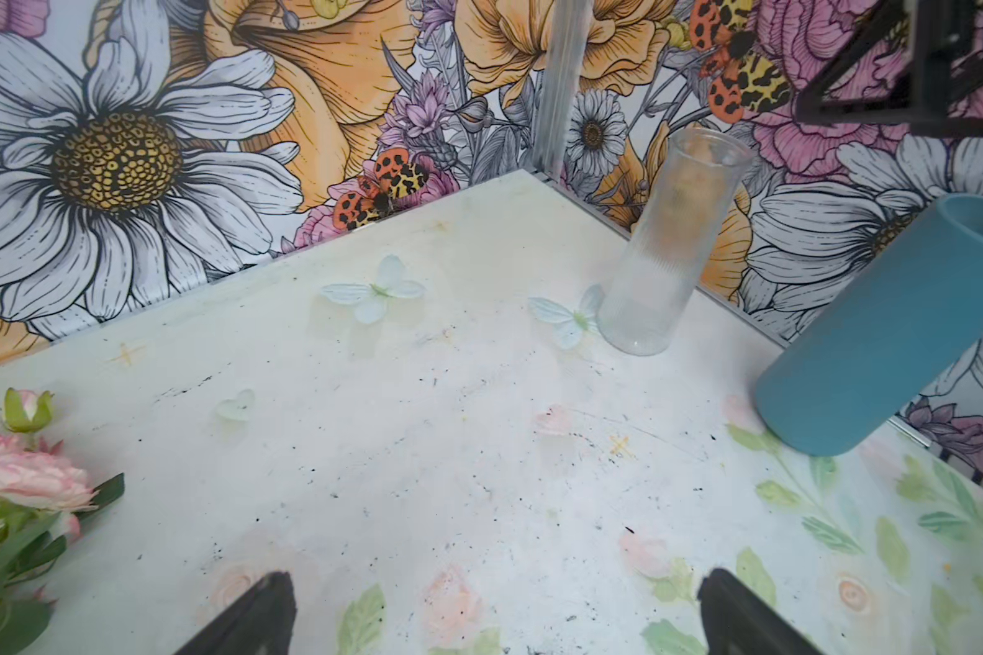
Which would a vertical shutter slit moving right-to-left across the frame expose last, the pink bloom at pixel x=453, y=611 or the flower at pixel x=43, y=231? Answer in JSON.

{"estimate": "the flower"}

If a vertical line is drawn on the image halfway between the pink bloom and the flower at pixel x=43, y=231, is the flower at pixel x=43, y=231 to its left or right? Answer in JSON.

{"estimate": "left"}

Taking min over x of the image's centre point and the blue cylindrical container at pixel x=975, y=252, which would be picked, the centre or the object? Answer in JSON.

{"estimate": "the centre"}

Sliding the camera sideways to get the blue cylindrical container at pixel x=975, y=252 out of the shot quickest, which way should it move, right or left? Answer in JSON.

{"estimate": "left"}

Going from the top of the image toward the bottom, which do you get to later: the pink bloom or the flower at pixel x=43, y=231? Answer in JSON.

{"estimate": "the pink bloom"}

